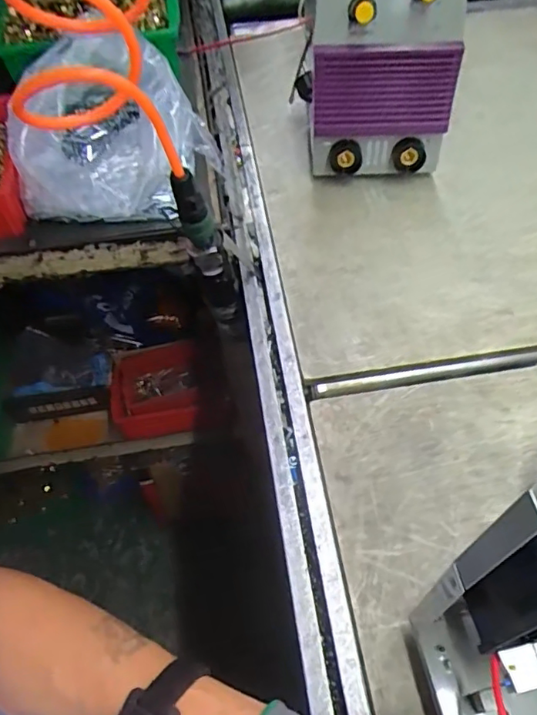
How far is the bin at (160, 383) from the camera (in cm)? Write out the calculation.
Edge pixels: (155, 346), (154, 438)
True size ~ 15.5 cm
Size in the image = sqrt((155 - 154)**2 + (438 - 346)**2) = 92 px
Focal length ~ 540 px
Distance from the camera = focal length * true size / size in the image = 540 * 15.5 / 92 = 91.0 cm
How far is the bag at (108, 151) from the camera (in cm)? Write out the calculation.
Edge pixels: (8, 148), (217, 148)
True size ~ 23.7 cm
Size in the image = 217 - 8 = 209 px
Distance from the camera = focal length * true size / size in the image = 540 * 23.7 / 209 = 61.2 cm
